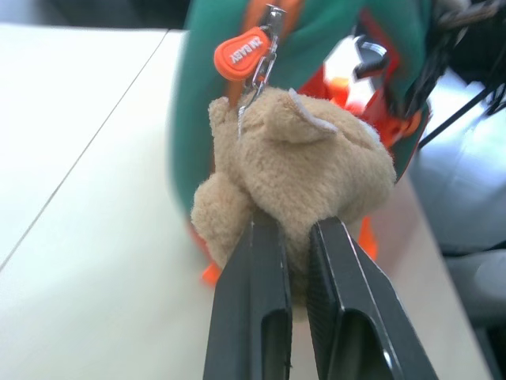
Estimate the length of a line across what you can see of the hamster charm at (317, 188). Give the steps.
Physical size ≈ 5.7 cm
Endpoints: (213, 172), (385, 200)
Size in the image = √((385 - 213)² + (200 - 172)²) = 174 px
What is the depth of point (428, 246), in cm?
32.0
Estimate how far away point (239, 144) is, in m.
0.091
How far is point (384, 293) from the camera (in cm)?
6.2
